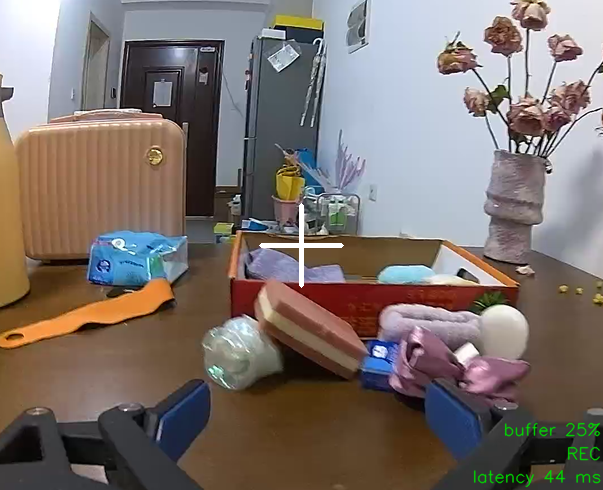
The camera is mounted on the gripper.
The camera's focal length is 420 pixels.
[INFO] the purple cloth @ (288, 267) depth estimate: 0.58 m
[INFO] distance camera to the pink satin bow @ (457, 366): 0.31 m
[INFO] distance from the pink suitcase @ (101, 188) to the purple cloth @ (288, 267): 0.33 m
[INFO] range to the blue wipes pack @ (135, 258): 0.56 m
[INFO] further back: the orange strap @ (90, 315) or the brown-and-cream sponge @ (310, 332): The orange strap
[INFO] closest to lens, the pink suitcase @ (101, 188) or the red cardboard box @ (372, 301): The red cardboard box
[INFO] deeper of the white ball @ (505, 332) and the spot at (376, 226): The spot at (376, 226)
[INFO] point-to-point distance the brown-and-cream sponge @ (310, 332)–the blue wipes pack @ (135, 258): 0.32 m
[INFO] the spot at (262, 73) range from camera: 3.10 m
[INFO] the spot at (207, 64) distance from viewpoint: 4.56 m
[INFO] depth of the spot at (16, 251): 0.49 m
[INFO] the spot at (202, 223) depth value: 4.55 m
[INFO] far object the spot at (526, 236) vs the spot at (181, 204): The spot at (526, 236)
